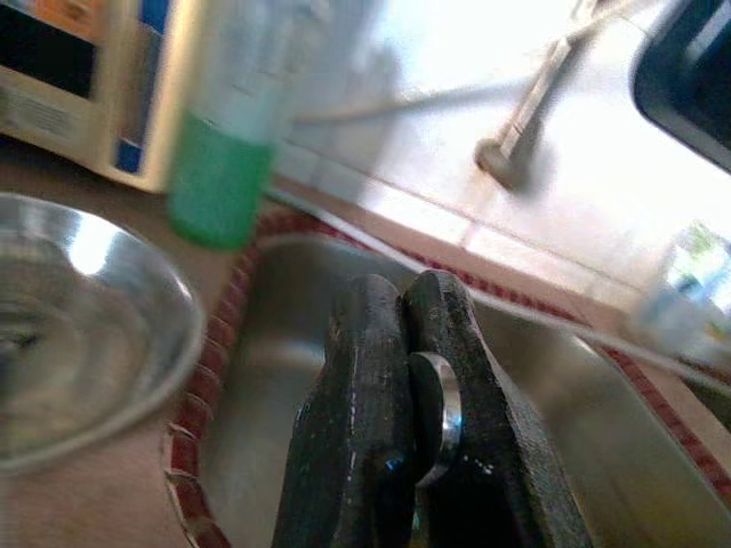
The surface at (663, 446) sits 16 inches from the camera.
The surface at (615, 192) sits 20 inches from the camera.
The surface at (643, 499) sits 16 inches from the camera.
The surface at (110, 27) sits 10 inches from the camera.
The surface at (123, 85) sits 10 inches from the camera.
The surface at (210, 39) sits 10 inches from the camera.
